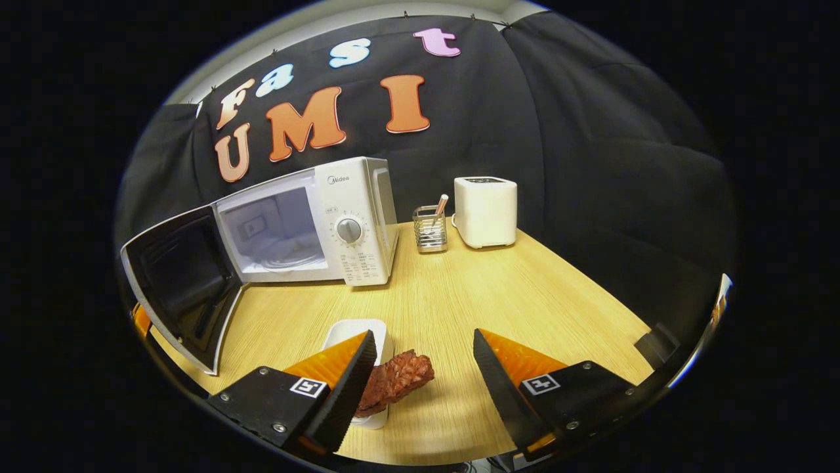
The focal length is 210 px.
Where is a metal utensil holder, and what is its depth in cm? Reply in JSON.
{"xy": [430, 224], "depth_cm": 46.7}
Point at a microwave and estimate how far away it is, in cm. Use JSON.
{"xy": [339, 225], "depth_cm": 29.4}
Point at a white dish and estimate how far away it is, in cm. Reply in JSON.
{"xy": [345, 329], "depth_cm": 20.3}
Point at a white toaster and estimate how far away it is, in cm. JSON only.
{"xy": [485, 194], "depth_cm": 38.2}
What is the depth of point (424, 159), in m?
0.675
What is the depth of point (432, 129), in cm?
63.0
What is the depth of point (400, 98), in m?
0.572
